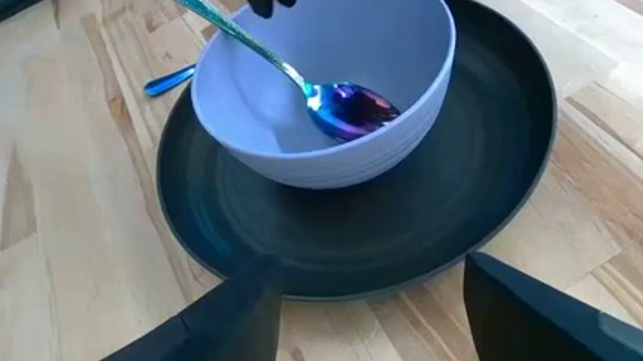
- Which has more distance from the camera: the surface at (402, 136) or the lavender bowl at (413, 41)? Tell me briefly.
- Probably the lavender bowl at (413, 41).
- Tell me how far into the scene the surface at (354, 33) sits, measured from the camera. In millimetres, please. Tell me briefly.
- I'd say 327 mm.
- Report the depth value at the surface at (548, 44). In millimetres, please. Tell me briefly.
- 349 mm from the camera.
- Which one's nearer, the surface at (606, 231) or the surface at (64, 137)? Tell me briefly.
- Closer: the surface at (606, 231)
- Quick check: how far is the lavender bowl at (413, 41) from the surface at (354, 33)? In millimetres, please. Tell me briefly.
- 49 mm
